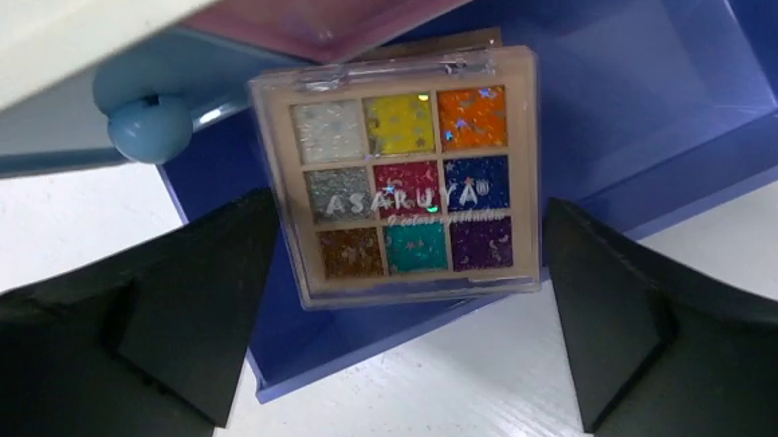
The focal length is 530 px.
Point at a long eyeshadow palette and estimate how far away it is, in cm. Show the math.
Pixel: (404, 160)
Endpoints: (278, 191), (537, 167)
Apparent span = sqrt((537 - 278)^2 + (191 - 167)^2) = 260 px
Actual span: about 6.7 cm
Depth = focal length * actual span / apparent span = 530 * 6.7 / 260 = 13.7 cm
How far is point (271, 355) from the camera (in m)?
0.189
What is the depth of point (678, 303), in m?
0.074
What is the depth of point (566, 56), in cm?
23.2
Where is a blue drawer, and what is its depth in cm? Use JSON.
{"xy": [695, 48], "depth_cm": 22.3}
